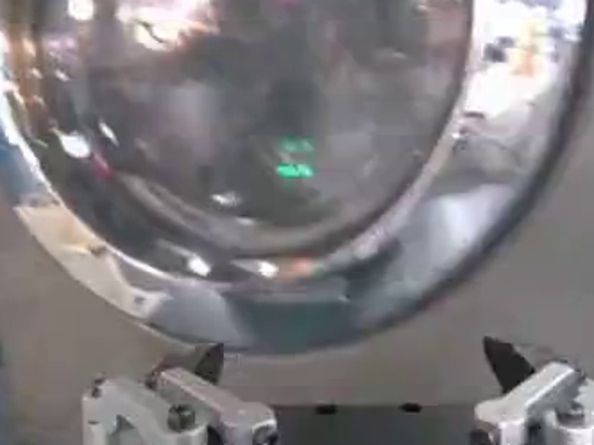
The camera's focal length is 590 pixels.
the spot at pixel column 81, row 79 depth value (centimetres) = 55.5
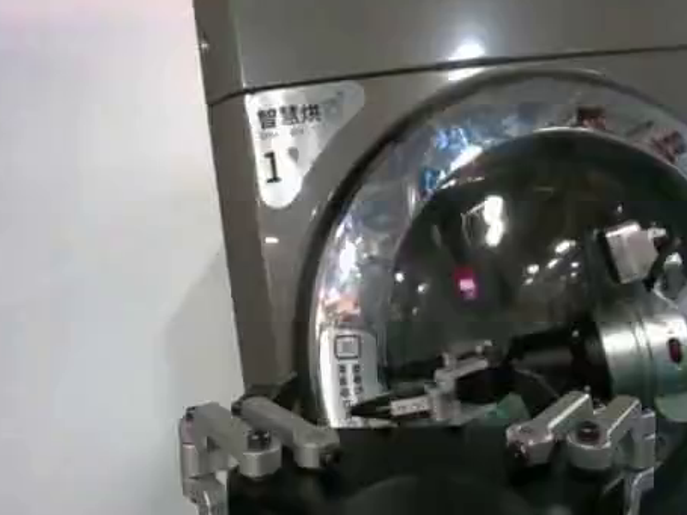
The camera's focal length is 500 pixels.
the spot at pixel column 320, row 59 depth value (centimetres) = 65.6
